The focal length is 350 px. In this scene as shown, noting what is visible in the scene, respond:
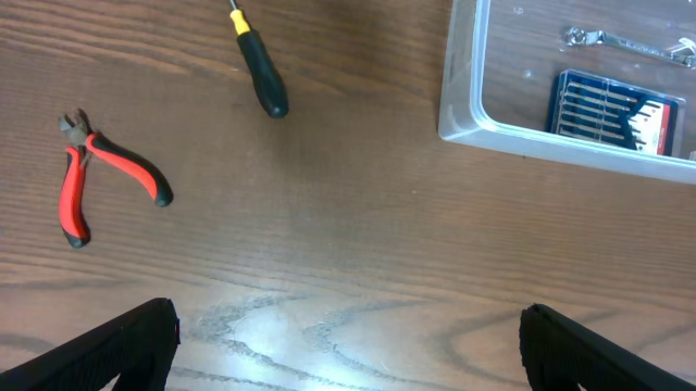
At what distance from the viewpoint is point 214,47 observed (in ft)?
1.014

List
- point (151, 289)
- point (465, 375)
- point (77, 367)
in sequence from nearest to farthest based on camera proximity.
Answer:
point (77, 367) → point (151, 289) → point (465, 375)

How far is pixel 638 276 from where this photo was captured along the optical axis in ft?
1.150

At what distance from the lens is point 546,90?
1.137 feet

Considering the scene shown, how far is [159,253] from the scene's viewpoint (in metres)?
0.295

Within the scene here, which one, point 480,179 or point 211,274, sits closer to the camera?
point 211,274

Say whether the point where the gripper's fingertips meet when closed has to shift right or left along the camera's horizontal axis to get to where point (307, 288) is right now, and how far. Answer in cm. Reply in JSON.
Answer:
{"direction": "left", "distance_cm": 3.7}

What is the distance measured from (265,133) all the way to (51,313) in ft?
0.743

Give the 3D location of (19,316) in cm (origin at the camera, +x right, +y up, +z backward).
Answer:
(-26.4, -9.5, -27.9)

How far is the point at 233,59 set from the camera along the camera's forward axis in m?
0.311

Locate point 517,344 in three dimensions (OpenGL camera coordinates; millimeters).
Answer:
(157, -140, -331)

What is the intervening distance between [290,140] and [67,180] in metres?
0.182

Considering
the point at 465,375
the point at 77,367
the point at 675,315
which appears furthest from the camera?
the point at 675,315

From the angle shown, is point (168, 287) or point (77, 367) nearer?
point (77, 367)

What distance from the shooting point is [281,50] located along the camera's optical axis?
1.037ft

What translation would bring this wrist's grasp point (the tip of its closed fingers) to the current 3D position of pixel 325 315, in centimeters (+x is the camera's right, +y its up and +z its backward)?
(-2.1, -7.0, -21.5)

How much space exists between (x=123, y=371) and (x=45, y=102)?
31.7 centimetres

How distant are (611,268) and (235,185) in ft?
1.215

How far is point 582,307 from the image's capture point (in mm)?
341

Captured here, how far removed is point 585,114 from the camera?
0.340 m

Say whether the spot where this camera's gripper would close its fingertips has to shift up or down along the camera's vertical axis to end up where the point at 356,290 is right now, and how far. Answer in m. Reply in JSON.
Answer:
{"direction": "down", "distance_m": 0.049}

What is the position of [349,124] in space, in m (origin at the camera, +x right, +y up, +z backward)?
(-0.001, 0.066, -0.321)

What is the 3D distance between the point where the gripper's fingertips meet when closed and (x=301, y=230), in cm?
22.0

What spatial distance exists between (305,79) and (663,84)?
37.0 cm

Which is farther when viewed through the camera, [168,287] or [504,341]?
[504,341]

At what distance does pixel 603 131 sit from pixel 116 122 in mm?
446

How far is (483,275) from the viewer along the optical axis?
0.330 meters
